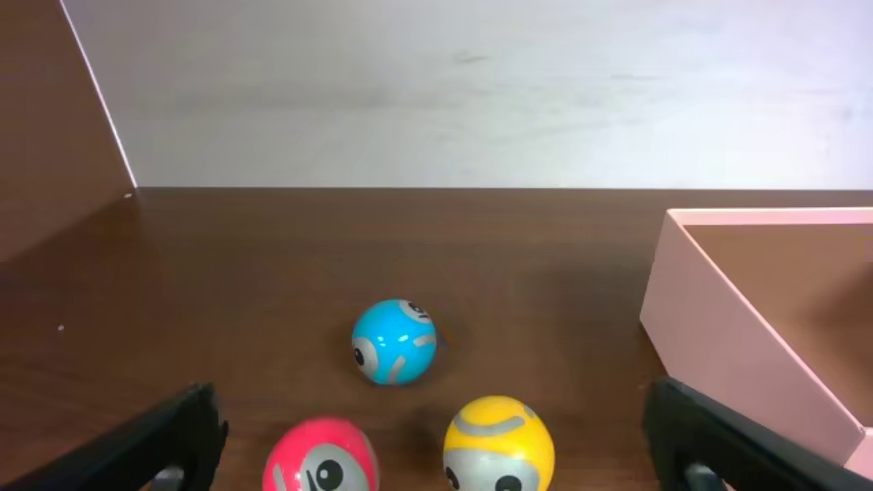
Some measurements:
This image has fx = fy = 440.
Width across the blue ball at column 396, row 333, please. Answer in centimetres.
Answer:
5.7 centimetres
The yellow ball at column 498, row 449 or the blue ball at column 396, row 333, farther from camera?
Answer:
the blue ball
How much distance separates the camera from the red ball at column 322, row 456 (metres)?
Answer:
0.209 metres
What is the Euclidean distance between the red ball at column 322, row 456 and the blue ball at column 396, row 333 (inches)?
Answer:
3.9 inches
